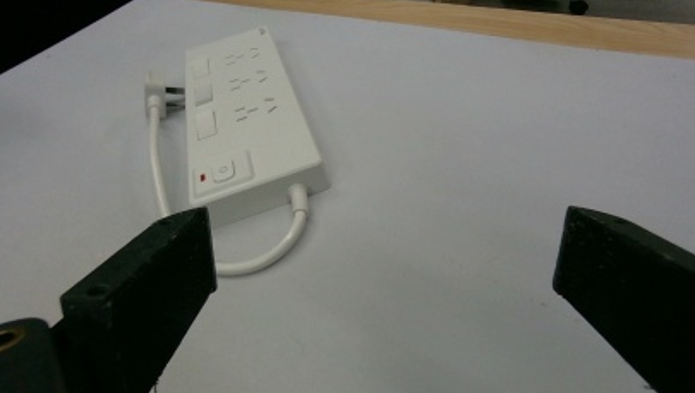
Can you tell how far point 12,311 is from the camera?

225 mm

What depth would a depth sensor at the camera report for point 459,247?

204 mm

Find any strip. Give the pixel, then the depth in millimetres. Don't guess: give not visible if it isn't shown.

244,126, 265 mm

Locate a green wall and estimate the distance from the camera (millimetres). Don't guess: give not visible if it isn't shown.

not visible

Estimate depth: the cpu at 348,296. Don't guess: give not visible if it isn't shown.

not visible

